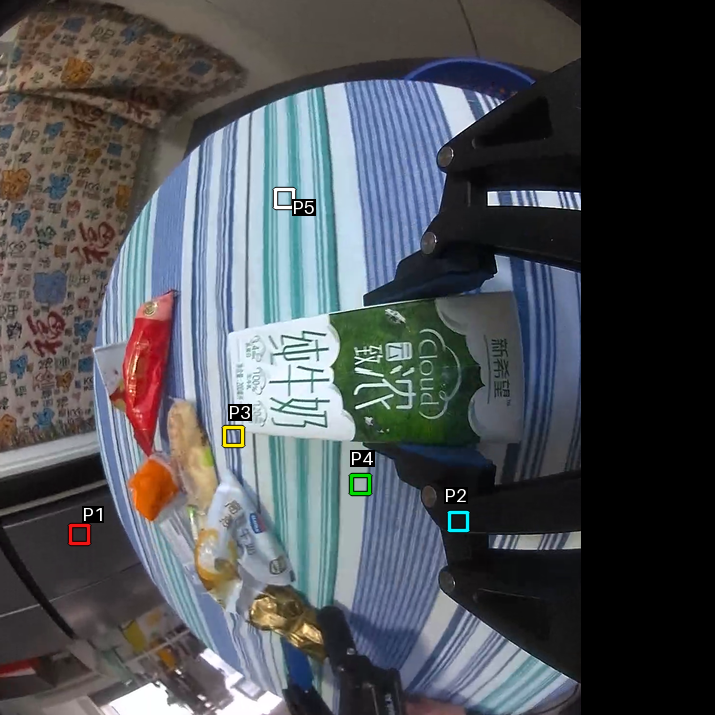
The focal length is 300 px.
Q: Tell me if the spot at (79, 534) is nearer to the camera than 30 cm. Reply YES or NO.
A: NO
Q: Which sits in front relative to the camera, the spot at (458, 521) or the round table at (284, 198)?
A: the spot at (458, 521)
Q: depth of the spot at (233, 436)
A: 19.7 cm
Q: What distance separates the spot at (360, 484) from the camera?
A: 14.2 cm
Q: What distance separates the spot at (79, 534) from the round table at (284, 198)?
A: 110.9 cm
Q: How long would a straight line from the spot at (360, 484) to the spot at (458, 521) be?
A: 8.6 cm
